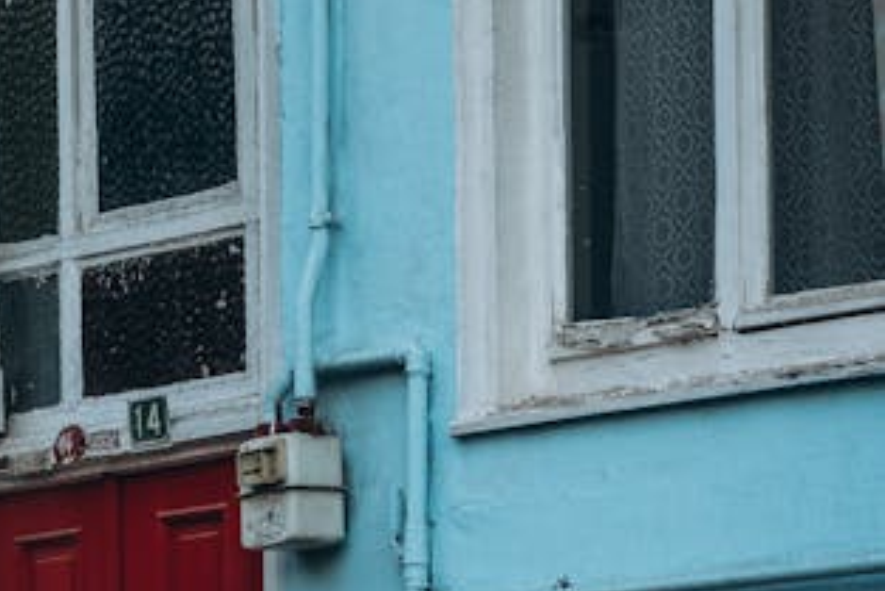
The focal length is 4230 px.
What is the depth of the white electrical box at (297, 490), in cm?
1039.1
